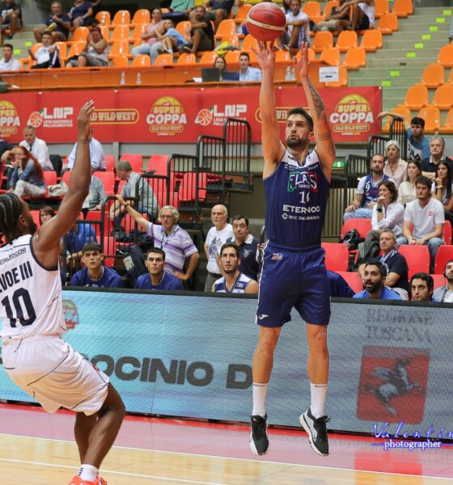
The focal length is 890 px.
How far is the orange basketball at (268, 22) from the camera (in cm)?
659.0
